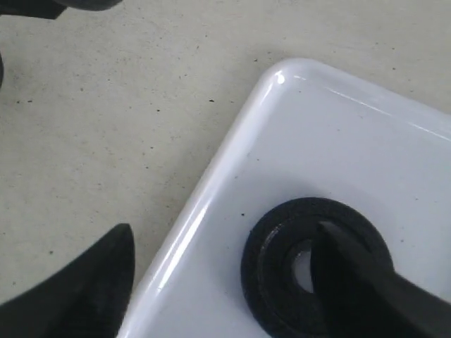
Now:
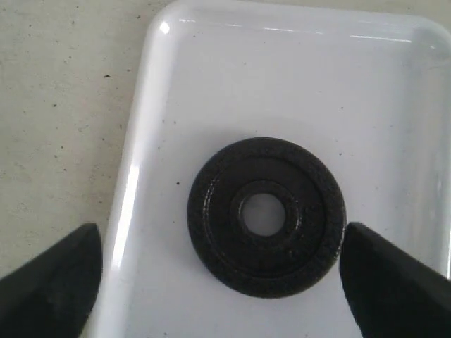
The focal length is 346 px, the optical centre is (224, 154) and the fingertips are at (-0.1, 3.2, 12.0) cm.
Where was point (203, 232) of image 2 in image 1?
[255, 268]
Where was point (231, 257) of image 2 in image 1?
[273, 300]
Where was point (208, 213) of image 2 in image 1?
[265, 253]
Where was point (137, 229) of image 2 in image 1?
[193, 243]
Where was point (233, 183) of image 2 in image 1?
[296, 233]
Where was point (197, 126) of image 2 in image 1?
[277, 170]
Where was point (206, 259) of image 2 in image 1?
[250, 294]
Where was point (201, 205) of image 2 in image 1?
[261, 243]
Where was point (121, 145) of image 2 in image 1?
[204, 164]
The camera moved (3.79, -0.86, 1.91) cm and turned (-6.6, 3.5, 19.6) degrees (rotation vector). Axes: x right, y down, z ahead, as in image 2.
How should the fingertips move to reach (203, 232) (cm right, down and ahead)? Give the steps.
Match in image 1: (255, 268)
Lens distortion: small
Without the rotation = (255, 268) rotated by (6.6, -3.5, -19.6) degrees = (262, 213)
Disparity in x = 262 - 203 = 59 px
Pixels from centre = 262 - 224 = 38 px
Depth = (focal length · move right - pixels from centre · move ahead) / disparity = (346 · 3.79 - 38 · 1.91) / 59 = (1311.34 - 72.58) / 59 = 1238.76 / 59 = 21.0 cm
Right of the camera = (x - centre x) · depth / focal length = (203 - 224) · 21.0 / 346 = -1.3 cm
Down from the camera = (y - centre y) · depth / focal length = (232 - 154) · 21.0 / 346 = 4.7 cm
Offset = (right, down, depth) - fingertips = (-1.3, 4.7, 21.0) - (-0.1, 3.2, 12.0) = (-1.2, 1.5, 9.0) cm
Between the fingers? no
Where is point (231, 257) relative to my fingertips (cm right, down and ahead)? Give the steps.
Match in image 1: (273, 300)
Lens distortion: small
Without the rotation = (273, 300) rotated by (6.6, -3.5, -19.6) degrees = (288, 235)
Disparity in x = 288 - 231 = 57 px
Pixels from centre = 288 - 224 = 64 px
Depth = (focal length · move right - pixels from centre · move ahead) / disparity = (346 · 3.79 - 64 · 1.91) / 57 = (1311.34 - 122.24) / 57 = 1189.1 / 57 = 20.9 cm
Right of the camera = (x - centre x) · depth / focal length = (231 - 224) · 20.9 / 346 = 0.4 cm
Down from the camera = (y - centre y) · depth / focal length = (257 - 154) · 20.9 / 346 = 6.2 cm
Offset = (right, down, depth) - fingertips = (0.4, 6.2, 20.9) - (-0.1, 3.2, 12.0) = (0.5, 3.0, 8.9) cm
Between the fingers? no
